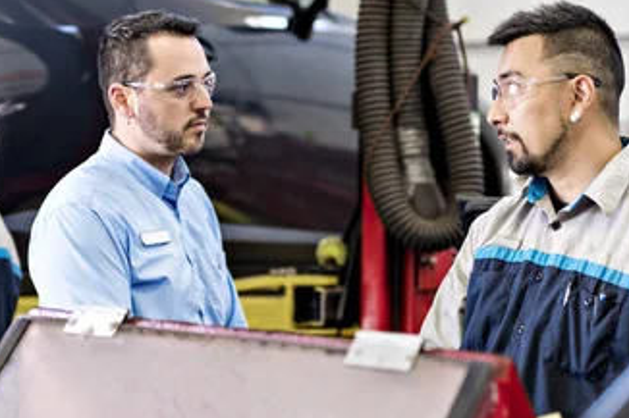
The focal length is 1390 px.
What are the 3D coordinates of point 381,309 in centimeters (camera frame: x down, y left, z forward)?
(31, -21, 433)

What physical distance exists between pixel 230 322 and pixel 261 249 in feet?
5.23

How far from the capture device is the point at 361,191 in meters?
4.38

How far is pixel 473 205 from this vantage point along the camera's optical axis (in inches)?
129

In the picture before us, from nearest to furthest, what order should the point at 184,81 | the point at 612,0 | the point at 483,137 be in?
the point at 184,81
the point at 483,137
the point at 612,0

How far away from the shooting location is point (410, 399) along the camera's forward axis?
1512 millimetres

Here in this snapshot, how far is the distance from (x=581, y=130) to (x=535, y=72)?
5.2 inches

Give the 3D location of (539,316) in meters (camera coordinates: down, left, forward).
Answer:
(0.18, -0.37, 2.30)

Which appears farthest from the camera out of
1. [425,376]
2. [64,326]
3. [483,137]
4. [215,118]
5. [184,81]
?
[483,137]

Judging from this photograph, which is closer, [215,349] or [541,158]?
[215,349]

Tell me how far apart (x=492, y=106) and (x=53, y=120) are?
1.62 meters

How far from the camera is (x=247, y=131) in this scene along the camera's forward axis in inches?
173

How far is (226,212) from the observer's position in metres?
4.35

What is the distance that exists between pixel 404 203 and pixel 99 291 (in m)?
1.84

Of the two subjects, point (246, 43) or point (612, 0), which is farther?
point (612, 0)

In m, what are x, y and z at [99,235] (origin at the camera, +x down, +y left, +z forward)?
(0.05, 0.40, 2.59)

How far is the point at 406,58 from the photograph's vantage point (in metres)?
4.26

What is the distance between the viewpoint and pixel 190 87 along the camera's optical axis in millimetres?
2870

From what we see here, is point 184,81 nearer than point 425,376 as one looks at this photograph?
No

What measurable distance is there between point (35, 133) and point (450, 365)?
2447 millimetres

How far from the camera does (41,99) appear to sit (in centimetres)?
376

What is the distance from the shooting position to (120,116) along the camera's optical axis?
2.88m
